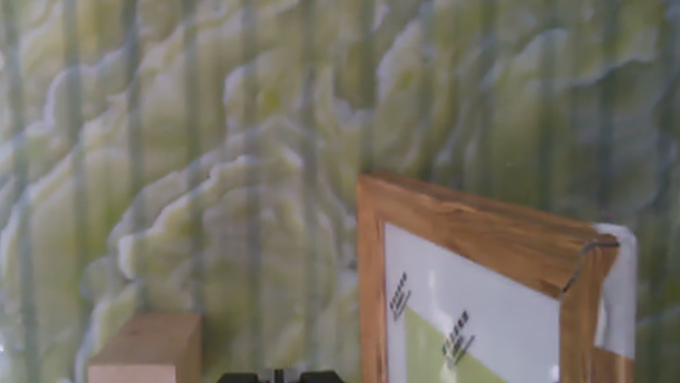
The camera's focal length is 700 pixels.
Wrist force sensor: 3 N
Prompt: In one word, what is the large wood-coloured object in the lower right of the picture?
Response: Frame

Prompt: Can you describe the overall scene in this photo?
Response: A wood-coloured frame around a white and green panel stands at the lower right, with a plain light-brown block at the lower left. Behind them is a blurry yellow-green surface with wavy pale markings and faint vertical stripes. Dark tips poke in at the bottom edge.

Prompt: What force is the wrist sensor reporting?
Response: 3 N

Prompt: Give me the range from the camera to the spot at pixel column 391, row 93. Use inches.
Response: About 18.9 inches.

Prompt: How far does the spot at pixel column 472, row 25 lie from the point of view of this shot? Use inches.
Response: About 18.8 inches.

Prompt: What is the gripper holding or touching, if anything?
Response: Nothing that can be seen.

